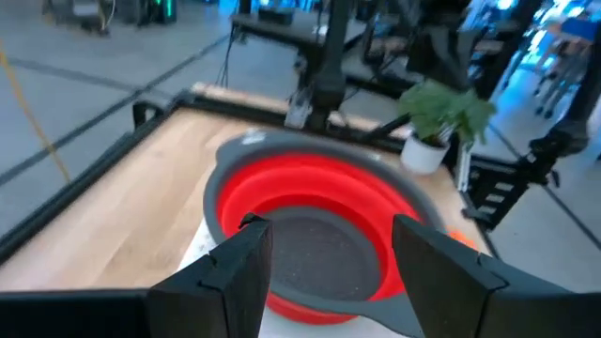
How long is a straight line from the fingertips to the colander seen at [310, 226], in millimeters?
=> 231 millimetres
